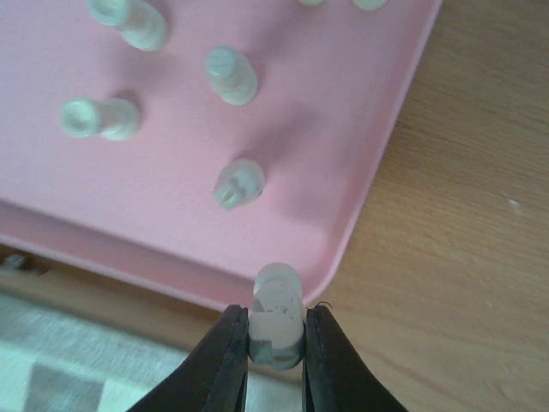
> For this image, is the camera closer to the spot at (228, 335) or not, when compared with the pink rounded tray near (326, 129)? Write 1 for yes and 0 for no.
1
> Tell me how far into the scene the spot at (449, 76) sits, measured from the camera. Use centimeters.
around 13.3 cm
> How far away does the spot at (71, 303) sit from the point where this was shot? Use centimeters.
around 14.1 cm
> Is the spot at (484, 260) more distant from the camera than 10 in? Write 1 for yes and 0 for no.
0
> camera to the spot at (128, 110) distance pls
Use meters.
around 0.132 m
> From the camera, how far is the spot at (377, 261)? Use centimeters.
around 15.1 cm
